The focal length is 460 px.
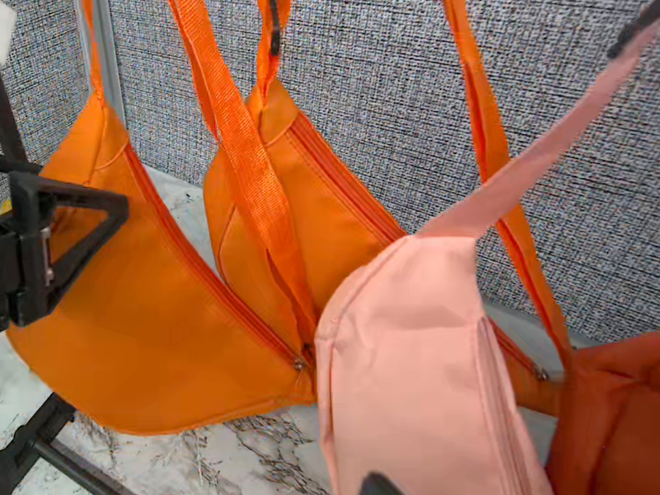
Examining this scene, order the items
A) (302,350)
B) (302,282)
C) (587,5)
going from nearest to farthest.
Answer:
(302,282) < (302,350) < (587,5)

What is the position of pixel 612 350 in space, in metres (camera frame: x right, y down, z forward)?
(0.145, 0.053, 0.313)

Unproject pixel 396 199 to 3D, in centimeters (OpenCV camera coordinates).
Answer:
(7.9, -6.0, 67.4)

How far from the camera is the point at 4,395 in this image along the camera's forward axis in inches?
17.03

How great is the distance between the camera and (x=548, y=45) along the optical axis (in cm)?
52.9

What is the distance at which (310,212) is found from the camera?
283 mm

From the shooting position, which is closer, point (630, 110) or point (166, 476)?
point (166, 476)

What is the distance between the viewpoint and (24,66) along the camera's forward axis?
1.937ft

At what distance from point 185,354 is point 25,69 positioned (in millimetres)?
569

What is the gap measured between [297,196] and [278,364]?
11.0 centimetres

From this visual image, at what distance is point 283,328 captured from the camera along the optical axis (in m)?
0.315

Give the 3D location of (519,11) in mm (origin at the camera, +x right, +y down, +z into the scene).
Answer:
(171, -214, 521)

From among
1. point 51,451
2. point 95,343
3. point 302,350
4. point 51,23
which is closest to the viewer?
point 95,343

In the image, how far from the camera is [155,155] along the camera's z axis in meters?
0.802

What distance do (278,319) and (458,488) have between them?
0.431 feet

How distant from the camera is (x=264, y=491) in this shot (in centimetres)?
42.9

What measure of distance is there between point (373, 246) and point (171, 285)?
12.4 centimetres

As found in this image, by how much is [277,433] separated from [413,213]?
0.336 meters

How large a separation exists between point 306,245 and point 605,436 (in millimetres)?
190

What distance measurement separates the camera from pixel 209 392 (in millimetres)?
304

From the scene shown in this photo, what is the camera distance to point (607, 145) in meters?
0.560

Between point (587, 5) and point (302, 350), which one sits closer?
point (302, 350)

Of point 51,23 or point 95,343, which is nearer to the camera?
point 95,343
